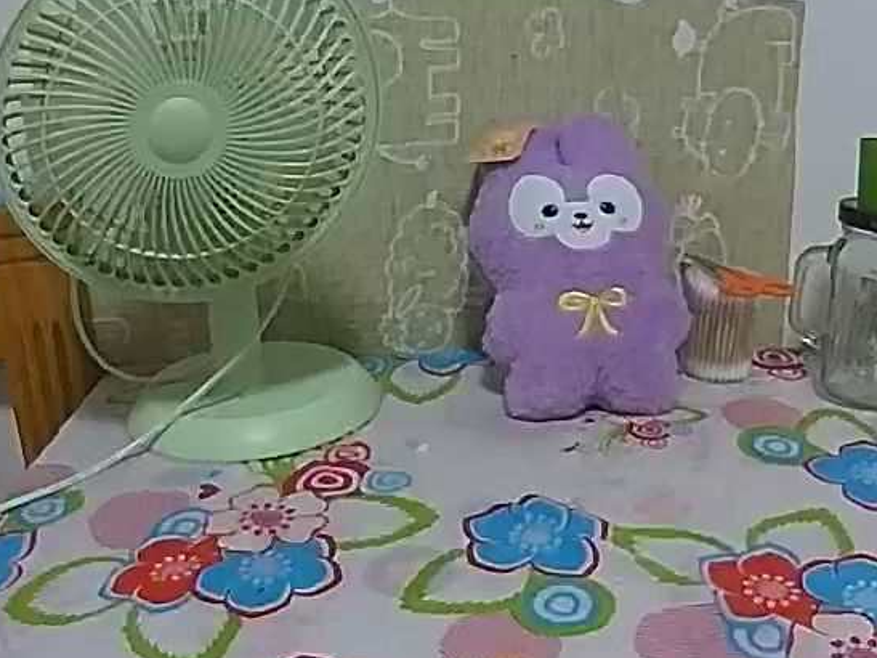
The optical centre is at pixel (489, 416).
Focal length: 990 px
### Please provide the camera-relative position of the green desk fan as an (x, y, z) triple in mm, using the convention x right, y down, z forward.
(-165, -197, 468)

### Output the position of the purple plush toy relative to the camera: x, y, z in mm, axes x right, y down, z forward.
(54, -91, 636)

